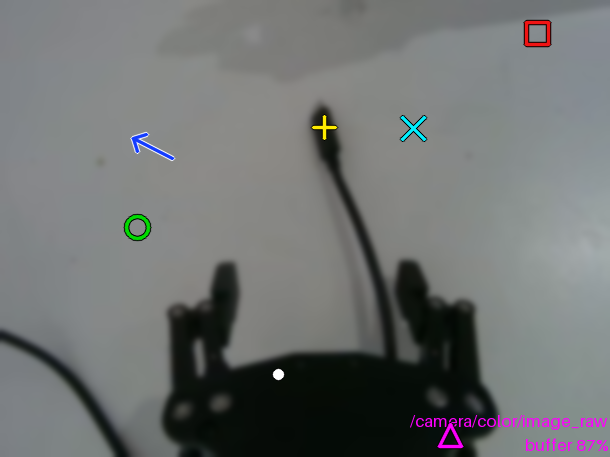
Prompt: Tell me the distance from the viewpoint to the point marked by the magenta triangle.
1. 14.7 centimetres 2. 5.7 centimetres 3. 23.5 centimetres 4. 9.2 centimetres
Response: 4

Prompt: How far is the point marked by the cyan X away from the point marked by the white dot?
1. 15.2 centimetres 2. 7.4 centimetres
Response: 1

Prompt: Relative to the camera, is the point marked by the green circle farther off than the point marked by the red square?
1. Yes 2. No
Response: 1

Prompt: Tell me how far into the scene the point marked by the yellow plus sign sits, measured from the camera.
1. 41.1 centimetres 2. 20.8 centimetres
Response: 2

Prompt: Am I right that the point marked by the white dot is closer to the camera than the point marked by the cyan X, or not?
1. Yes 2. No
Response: 1

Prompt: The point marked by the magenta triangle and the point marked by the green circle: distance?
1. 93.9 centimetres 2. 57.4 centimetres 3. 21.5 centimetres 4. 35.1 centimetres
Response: 3

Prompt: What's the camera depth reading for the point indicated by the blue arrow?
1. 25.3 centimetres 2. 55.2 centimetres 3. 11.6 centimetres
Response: 1

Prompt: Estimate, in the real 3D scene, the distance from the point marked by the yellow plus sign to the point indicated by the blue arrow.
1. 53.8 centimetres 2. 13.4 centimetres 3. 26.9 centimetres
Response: 2

